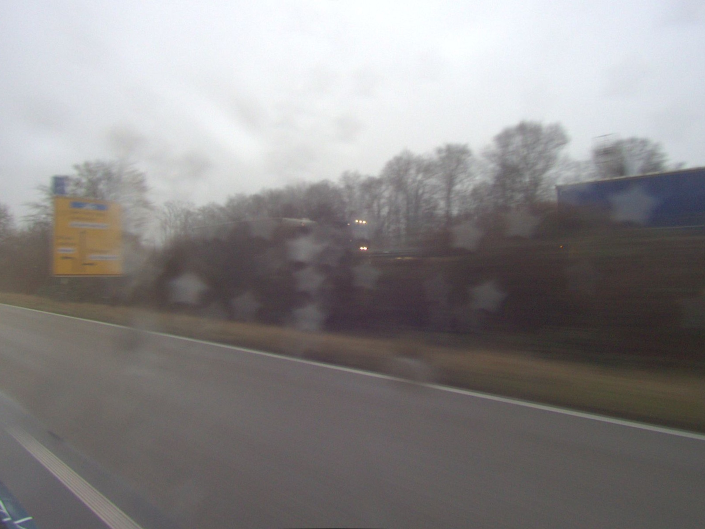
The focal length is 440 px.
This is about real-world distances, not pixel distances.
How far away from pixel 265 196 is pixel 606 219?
1027 cm

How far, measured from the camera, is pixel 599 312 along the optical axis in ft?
30.2

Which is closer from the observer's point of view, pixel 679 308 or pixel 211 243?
pixel 679 308

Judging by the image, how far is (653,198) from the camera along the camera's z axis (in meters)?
20.5

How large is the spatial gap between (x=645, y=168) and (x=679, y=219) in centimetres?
262

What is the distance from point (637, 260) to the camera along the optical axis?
10950 millimetres

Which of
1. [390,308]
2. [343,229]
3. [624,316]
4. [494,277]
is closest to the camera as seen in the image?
[624,316]

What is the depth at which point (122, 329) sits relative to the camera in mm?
10865

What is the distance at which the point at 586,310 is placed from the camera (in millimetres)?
8931

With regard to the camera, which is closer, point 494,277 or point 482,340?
point 482,340

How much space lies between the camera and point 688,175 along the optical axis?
19699 mm

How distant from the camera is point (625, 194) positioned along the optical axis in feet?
69.6

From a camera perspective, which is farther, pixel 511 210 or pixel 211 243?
pixel 211 243

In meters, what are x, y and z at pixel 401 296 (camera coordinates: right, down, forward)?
(1.35, 0.88, 12.38)

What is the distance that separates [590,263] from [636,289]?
4.71 ft

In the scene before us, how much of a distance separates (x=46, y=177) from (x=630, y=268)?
23286mm

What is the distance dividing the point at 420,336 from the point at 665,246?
5.61m

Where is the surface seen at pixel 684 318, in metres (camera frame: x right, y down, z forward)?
(5.77, 0.91, 7.89)

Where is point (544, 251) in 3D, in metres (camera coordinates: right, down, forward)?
(4.35, -0.29, 10.17)

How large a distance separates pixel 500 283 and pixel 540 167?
14.8m

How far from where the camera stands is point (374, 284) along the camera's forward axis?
13.8 m

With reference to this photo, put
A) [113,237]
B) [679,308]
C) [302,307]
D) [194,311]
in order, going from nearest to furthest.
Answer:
[679,308], [302,307], [194,311], [113,237]

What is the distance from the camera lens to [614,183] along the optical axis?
844 inches
